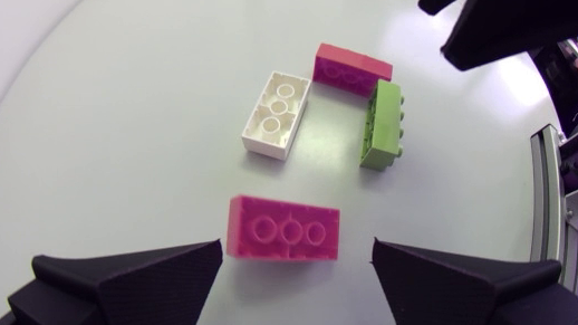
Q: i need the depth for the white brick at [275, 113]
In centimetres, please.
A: 17.5 centimetres
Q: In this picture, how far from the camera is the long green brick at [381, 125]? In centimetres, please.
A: 16.3 centimetres
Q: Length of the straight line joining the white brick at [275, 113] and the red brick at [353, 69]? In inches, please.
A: 2.9 inches
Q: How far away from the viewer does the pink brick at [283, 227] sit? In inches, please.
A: 5.3 inches
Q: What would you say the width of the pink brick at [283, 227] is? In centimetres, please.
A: 3.1 centimetres
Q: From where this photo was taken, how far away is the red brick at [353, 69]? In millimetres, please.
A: 185 millimetres
